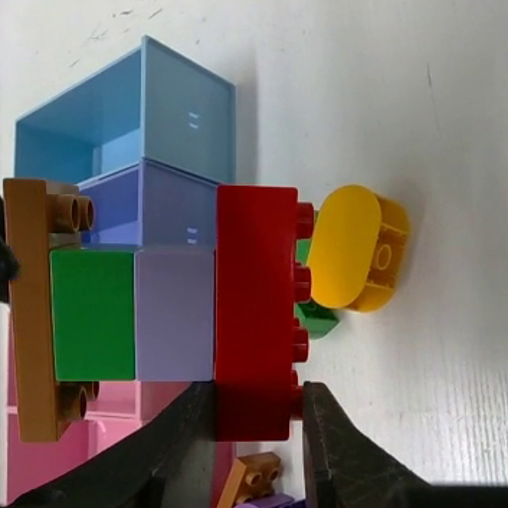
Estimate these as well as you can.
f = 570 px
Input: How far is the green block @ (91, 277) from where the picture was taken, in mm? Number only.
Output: 133
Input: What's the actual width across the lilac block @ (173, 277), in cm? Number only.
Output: 1.8
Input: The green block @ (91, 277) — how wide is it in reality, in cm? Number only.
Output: 1.9
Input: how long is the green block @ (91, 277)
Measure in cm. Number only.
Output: 3.2
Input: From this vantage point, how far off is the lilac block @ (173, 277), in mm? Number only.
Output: 134
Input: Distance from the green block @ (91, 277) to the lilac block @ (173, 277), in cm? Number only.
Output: 1.9
